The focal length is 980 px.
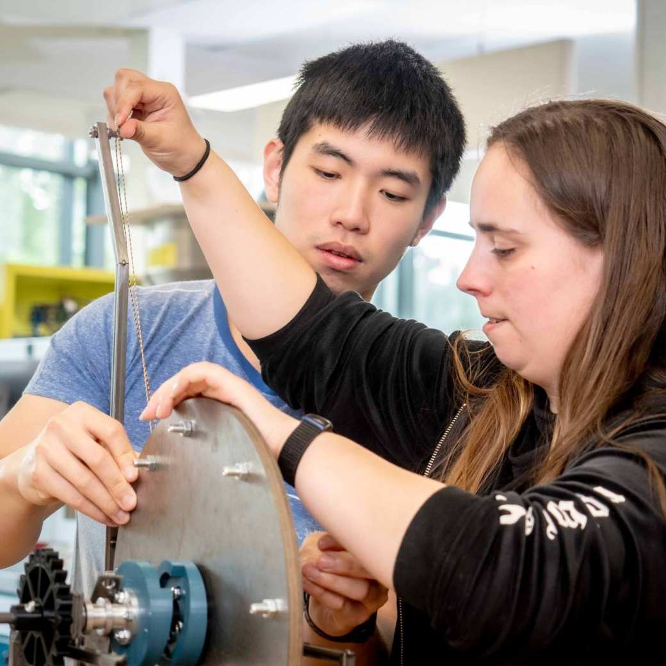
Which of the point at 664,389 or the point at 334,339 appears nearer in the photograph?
the point at 664,389

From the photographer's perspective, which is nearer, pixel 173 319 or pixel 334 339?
pixel 334 339

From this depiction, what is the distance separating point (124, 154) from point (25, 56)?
2.47 feet

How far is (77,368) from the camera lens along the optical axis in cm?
132

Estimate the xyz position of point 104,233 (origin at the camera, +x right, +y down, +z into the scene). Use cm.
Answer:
(-176, -76, 752)

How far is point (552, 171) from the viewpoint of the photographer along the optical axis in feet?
2.99

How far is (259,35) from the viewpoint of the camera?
5.37 metres

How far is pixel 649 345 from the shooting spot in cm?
91

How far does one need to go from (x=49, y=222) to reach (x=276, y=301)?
21.1 ft

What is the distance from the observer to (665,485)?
28.5 inches

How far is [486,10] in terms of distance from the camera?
489cm

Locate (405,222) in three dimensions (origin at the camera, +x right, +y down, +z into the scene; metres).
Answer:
(0.11, -0.16, 1.43)

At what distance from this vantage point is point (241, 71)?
19.1ft

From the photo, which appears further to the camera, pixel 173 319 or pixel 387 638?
pixel 173 319

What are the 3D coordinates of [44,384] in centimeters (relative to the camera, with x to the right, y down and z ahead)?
(-38, 7, 130)

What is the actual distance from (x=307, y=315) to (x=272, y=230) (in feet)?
0.34

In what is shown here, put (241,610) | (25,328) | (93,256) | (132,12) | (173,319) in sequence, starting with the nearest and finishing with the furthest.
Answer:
(241,610)
(173,319)
(25,328)
(132,12)
(93,256)

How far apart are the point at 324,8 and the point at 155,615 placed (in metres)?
4.57

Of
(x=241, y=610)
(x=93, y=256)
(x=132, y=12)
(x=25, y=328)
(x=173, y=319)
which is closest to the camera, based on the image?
(x=241, y=610)

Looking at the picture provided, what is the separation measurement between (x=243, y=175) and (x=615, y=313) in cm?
596

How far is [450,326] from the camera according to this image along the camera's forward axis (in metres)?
6.85

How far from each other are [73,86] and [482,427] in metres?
5.43

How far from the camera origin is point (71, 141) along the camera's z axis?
7332 mm
